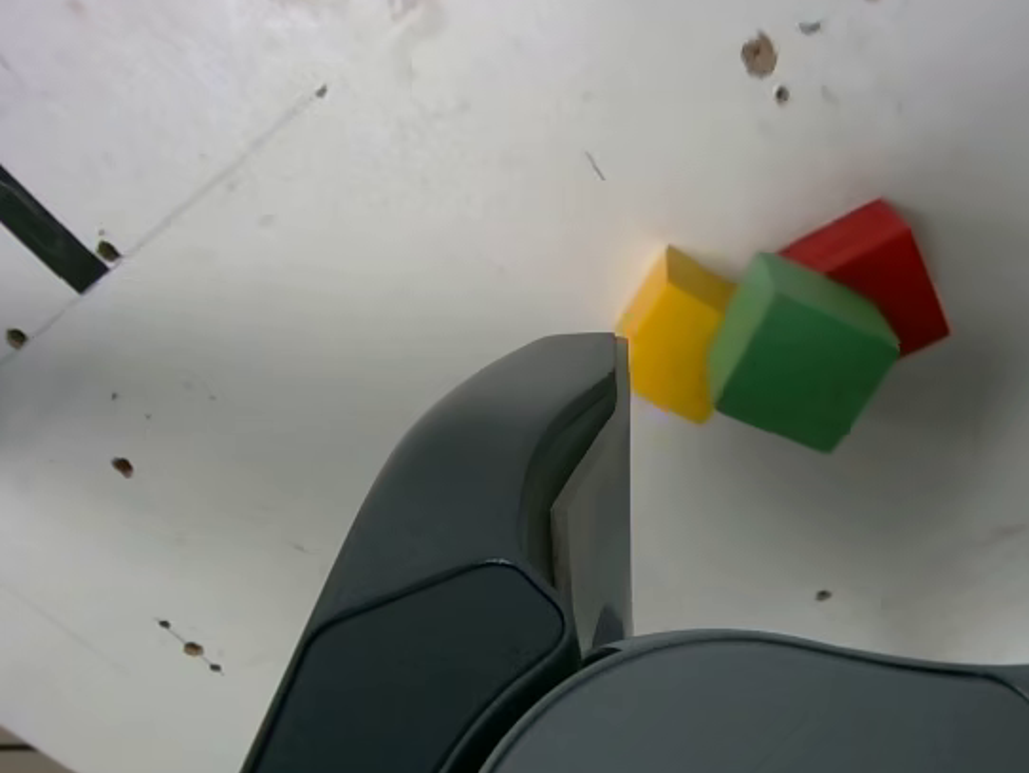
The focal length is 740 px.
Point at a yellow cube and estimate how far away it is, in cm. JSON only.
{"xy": [671, 335], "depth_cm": 24.8}
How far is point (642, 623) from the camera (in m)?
0.364
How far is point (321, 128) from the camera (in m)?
0.256
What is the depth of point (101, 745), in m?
0.448
